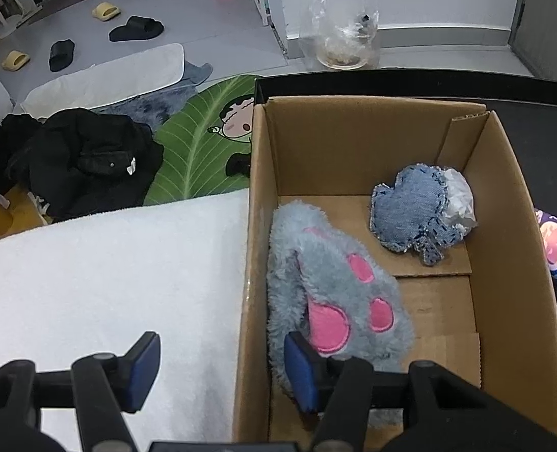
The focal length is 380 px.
Please report how much more distance separates the camera from the spot at pixel x=209, y=68 than from the spot at pixel x=300, y=151. I need it in mm.
Answer: 918 mm
Which is at a greater distance from the camera, the spot at pixel x=136, y=193 or the spot at pixel x=61, y=9?
Answer: the spot at pixel x=61, y=9
Please identify which of the spot at pixel x=112, y=289 and the spot at pixel x=478, y=294 is nearest the camera.
Answer: the spot at pixel x=478, y=294
At what distance from the camera does the spot at pixel x=416, y=263 appear (mm)?
Answer: 244 mm
Straight-line distance, the spot at pixel x=209, y=68 to the spot at pixel x=136, y=193 (mm)?
Answer: 561 mm
